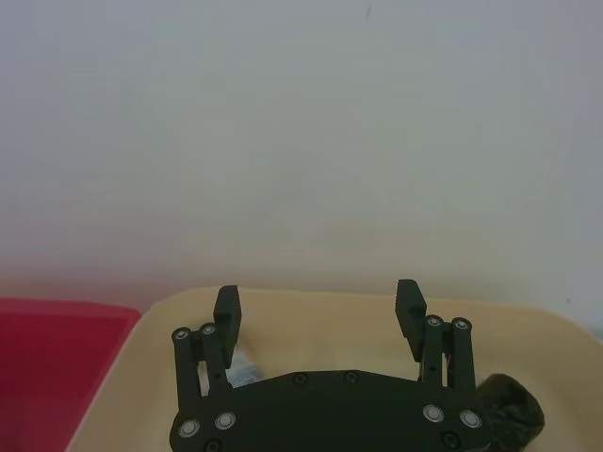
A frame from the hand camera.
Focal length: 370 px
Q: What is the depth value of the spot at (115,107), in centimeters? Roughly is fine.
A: 25 centimeters, roughly.
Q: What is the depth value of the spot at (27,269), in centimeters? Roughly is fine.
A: 36 centimeters, roughly.
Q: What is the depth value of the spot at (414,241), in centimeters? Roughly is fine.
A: 31 centimeters, roughly.
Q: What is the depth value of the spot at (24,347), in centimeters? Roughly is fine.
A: 31 centimeters, roughly.
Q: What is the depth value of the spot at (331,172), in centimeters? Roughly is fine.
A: 27 centimeters, roughly.
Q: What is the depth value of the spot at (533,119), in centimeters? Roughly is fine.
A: 25 centimeters, roughly.
